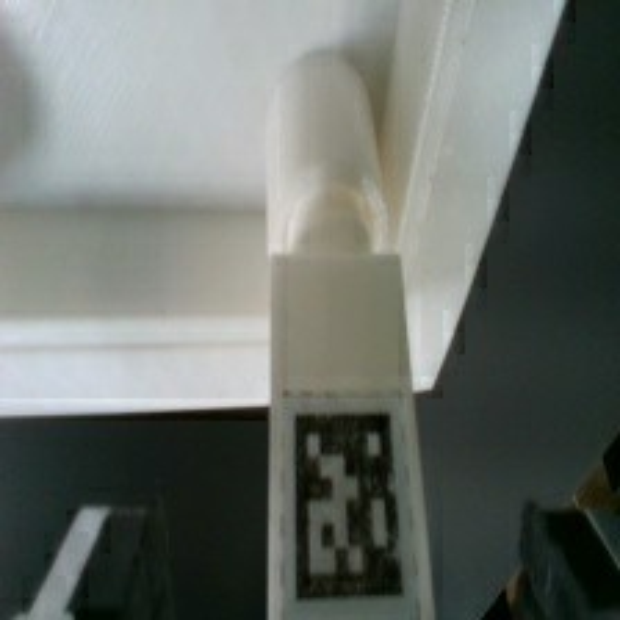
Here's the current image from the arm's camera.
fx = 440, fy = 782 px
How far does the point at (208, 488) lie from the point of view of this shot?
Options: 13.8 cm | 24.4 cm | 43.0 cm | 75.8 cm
24.4 cm
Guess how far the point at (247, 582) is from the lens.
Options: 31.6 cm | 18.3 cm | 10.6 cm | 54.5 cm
31.6 cm
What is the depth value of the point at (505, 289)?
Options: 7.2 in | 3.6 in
7.2 in
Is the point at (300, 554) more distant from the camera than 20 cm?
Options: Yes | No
No
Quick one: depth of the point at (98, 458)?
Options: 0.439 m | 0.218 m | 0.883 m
0.218 m
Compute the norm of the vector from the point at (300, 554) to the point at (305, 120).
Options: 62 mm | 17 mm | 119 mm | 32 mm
62 mm
